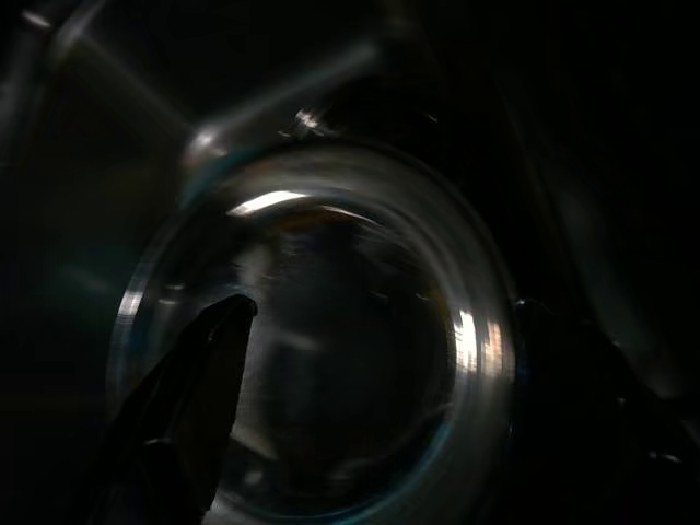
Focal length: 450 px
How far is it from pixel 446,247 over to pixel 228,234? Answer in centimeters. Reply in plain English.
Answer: From pixel 446,247 to pixel 228,234 it is 7.5 centimeters.
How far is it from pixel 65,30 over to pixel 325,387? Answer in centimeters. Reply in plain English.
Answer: From pixel 65,30 to pixel 325,387 it is 45.7 centimeters.
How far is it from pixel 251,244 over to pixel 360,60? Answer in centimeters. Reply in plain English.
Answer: From pixel 251,244 to pixel 360,60 it is 37.3 centimeters.
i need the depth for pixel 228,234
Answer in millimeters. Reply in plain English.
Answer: Along the camera's viewing axis, pixel 228,234 is 149 millimeters out.
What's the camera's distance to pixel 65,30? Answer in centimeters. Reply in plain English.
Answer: From where the picture was taken, pixel 65,30 is about 41.2 centimeters away.
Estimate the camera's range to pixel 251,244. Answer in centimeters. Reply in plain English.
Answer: Along the camera's viewing axis, pixel 251,244 is 14.4 centimeters out.
